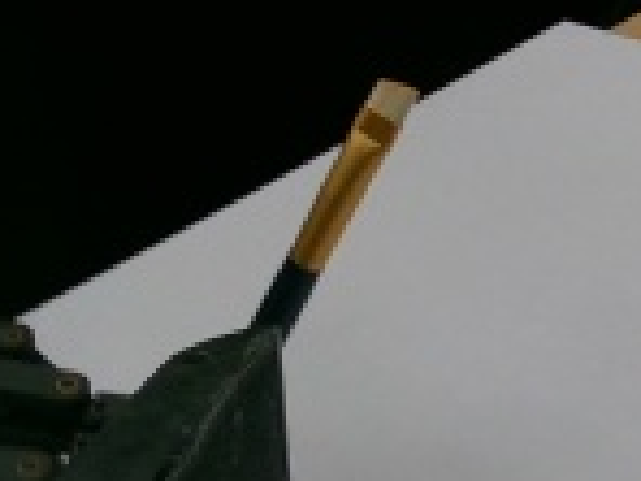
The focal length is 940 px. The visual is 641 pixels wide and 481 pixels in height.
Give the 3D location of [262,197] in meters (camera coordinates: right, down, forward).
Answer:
(-0.029, -0.023, 0.545)

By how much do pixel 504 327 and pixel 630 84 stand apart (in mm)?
211

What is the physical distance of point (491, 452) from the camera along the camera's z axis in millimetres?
330

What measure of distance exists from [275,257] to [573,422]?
20.4 centimetres

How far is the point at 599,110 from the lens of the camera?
0.509 metres

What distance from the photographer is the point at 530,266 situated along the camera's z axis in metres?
0.414

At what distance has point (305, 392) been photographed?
394mm

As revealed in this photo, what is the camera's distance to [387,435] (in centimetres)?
35.6

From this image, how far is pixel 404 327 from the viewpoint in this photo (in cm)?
40.8

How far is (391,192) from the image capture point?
1.658 ft

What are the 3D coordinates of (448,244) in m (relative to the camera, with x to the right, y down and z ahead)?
(0.062, 0.002, 0.450)

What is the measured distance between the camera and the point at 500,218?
454mm

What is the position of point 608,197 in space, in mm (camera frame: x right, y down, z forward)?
(138, -21, 439)

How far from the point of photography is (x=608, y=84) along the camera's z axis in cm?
53.1
